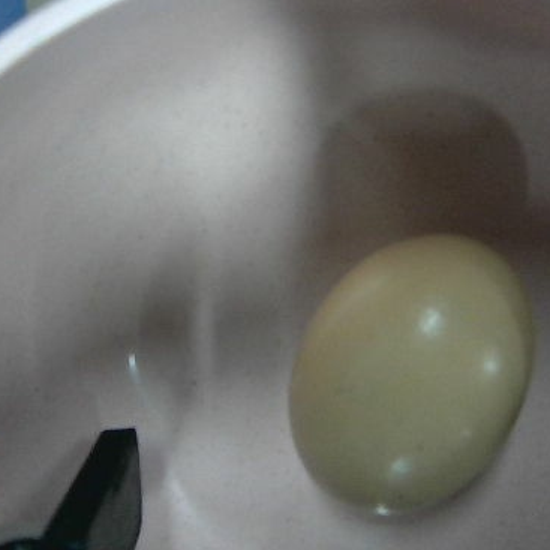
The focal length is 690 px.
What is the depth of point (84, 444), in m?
0.140
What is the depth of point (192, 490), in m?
0.155
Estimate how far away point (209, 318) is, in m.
0.155
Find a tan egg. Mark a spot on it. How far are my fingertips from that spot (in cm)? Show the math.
Where the fingertips would meet: pixel (350, 443), depth ≈ 16.0 cm
Tan egg: pixel (414, 364), depth ≈ 12.8 cm
Ahead = object depth − fingertip depth = 12.8 − 16.0 = -3.2 cm
Right of the fingertips ≈ 0.9 cm
Down from the fingertips ≈ -2.6 cm
Total distance = √(ahead² + right² + down²) = √((-3.2)² + 0.9² + (-2.6)²) = 4.2 cm
